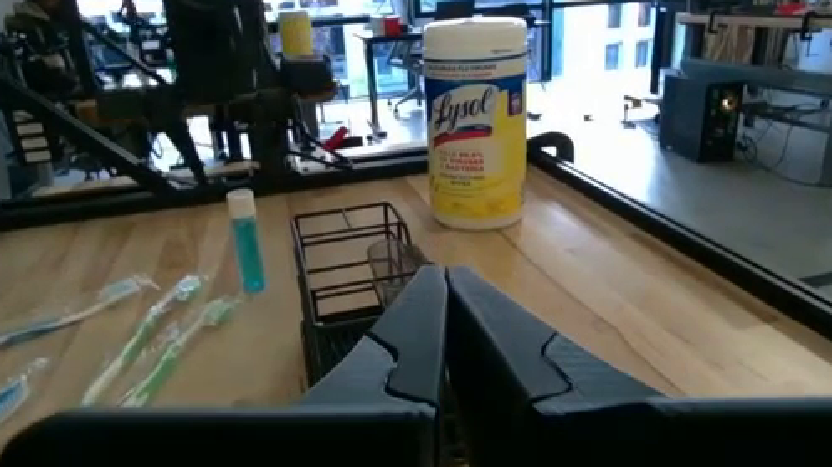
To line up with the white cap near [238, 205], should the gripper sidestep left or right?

left

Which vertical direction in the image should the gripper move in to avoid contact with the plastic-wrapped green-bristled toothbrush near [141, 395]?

up

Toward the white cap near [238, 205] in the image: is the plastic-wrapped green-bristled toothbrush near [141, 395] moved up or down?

up

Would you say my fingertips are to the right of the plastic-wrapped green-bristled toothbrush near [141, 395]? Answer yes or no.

yes

